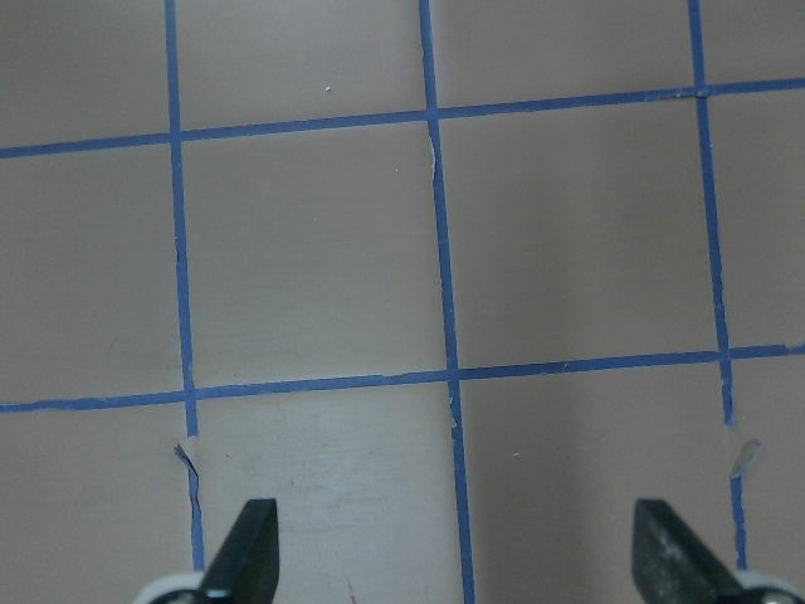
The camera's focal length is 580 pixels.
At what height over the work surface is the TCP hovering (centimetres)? 36.7
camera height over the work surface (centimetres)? 53.0
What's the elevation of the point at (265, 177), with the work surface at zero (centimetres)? 0.0
